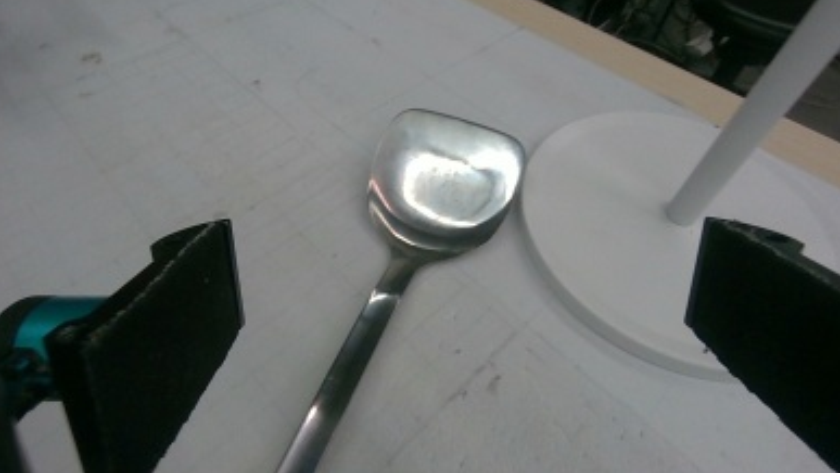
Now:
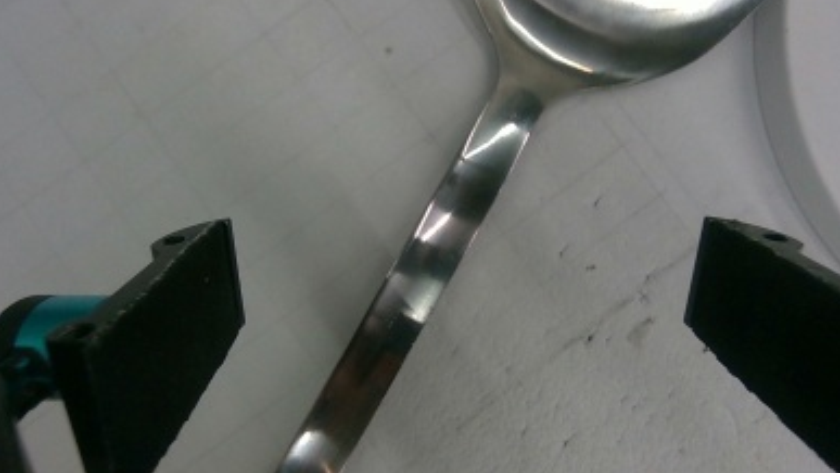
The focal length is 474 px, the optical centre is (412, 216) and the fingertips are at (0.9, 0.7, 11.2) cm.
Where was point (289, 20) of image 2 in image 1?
[281, 246]
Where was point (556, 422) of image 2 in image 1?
[453, 449]
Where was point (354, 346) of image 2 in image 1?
[323, 391]
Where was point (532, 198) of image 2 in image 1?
[418, 318]
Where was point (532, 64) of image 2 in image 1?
[409, 251]
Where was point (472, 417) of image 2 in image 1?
[398, 452]
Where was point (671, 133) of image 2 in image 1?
[489, 278]
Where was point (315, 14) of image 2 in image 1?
[295, 242]
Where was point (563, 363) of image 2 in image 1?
[450, 410]
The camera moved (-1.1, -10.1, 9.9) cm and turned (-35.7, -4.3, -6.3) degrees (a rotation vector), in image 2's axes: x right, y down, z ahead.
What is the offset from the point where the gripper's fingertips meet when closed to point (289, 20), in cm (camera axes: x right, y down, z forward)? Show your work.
In image 1: (281, 246)
Lens distortion: small
With the camera's turn undone = (281, 246) rotated by (35.7, 4.3, 6.3) degrees = (315, -95)
Disparity in y = -95 - 20 = -115 px
Pixels from centre = -95 - 216 = -311 px
Depth = (focal length × move down - pixels from centre × move ahead) / disparity = (474 × (-10.1) - (-311) × 9.9) / (-115) = (-4787.4 - (-3078.9)) / (-115) = -1708.5 / (-115) = 14.9 cm
Right of the camera = (x - centre x) × depth / focal length = (289 - 412) × 14.9 / 474 = -3.9 cm
Down from the camera = (y - centre y) × depth / focal length = (20 - 216) × 14.9 / 474 = -6.2 cm
Offset = (right, down, depth) - fingertips = (-3.9, -6.2, 14.9) - (0.9, 0.7, 11.2) = (-4.8, -6.9, 3.7) cm
Between the fingers? no
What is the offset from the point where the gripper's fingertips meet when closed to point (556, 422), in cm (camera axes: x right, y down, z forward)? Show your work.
In image 1: (453, 449)
Lens distortion: small
With the camera's turn undone = (453, 449) rotated by (35.7, 4.3, 6.3) degrees = (477, 142)
Disparity in y = 142 - 422 = -280 px
Pixels from centre = 142 - 216 = -74 px
Depth = (focal length × move down - pixels from centre × move ahead) / disparity = (474 × (-10.1) - (-74) × 9.9) / (-280) = (-4787.4 - (-732.6)) / (-280) = -4054.8 / (-280) = 14.5 cm
Right of the camera = (x - centre x) × depth / focal length = (556 - 412) × 14.5 / 474 = 4.4 cm
Down from the camera = (y - centre y) × depth / focal length = (422 - 216) × 14.5 / 474 = 6.3 cm
Offset = (right, down, depth) - fingertips = (4.4, 6.3, 14.5) - (0.9, 0.7, 11.2) = (3.5, 5.6, 3.3) cm
Between the fingers? no
